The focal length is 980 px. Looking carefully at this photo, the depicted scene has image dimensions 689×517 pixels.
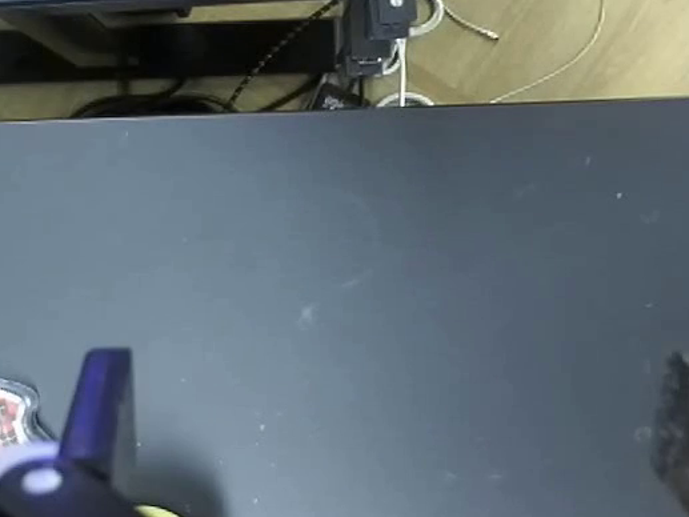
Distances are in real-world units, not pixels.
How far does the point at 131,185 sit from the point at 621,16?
85.5 cm

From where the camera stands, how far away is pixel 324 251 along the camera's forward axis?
0.587m

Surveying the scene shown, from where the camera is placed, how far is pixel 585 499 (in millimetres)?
611

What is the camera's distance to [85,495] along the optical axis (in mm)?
109

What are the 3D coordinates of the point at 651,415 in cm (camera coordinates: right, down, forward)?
(18.0, 9.4, 61.0)

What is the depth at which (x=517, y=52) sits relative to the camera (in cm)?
124.6

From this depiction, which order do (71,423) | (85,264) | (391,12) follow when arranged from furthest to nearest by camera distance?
(85,264) > (391,12) > (71,423)

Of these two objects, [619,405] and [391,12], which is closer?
[391,12]

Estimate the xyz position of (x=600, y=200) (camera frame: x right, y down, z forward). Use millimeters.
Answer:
(147, -34, 597)

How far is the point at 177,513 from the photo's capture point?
0.592 m

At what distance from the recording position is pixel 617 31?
49.26 inches

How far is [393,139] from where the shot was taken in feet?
1.917

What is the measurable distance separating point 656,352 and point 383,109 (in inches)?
8.53

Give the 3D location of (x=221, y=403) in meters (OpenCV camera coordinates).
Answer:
(-0.075, 0.088, 0.589)

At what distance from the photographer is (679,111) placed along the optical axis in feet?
1.955

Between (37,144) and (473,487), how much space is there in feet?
1.097

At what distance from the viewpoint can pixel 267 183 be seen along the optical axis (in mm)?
581

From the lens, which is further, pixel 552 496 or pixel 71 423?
pixel 552 496

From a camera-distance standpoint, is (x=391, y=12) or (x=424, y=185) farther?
(x=424, y=185)

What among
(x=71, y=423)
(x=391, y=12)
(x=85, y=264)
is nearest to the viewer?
(x=71, y=423)

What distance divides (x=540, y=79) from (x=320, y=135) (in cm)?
73.1

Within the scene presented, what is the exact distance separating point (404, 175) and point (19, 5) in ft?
0.782

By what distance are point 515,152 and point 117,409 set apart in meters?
0.483
